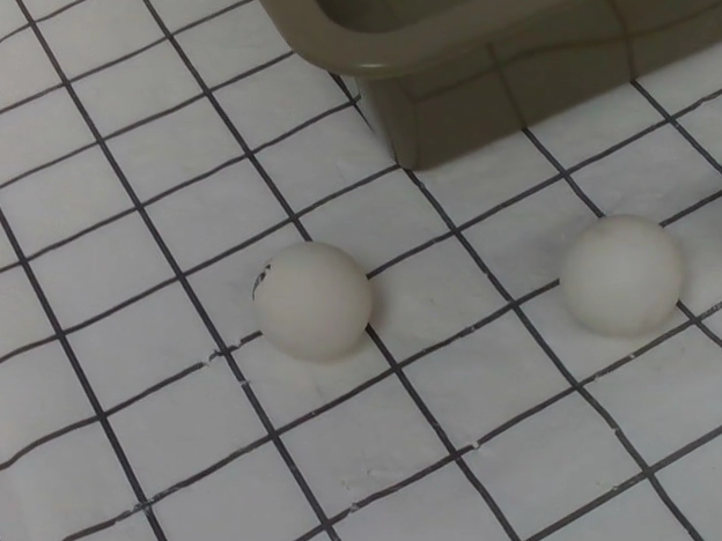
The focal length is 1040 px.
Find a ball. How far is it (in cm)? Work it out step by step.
Position in the image: (309, 293)
Edges: (285, 354), (338, 248)
Apparent size = √((338 - 285)² + (354 - 248)²) = 119 px
Actual size ≈ 3.9 cm
Distance from the camera = focal length · actual size / apparent size = 1040 · 3.9 / 119 = 34.1 cm
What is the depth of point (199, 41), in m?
0.442
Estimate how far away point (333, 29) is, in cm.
31.1
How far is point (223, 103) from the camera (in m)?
0.425
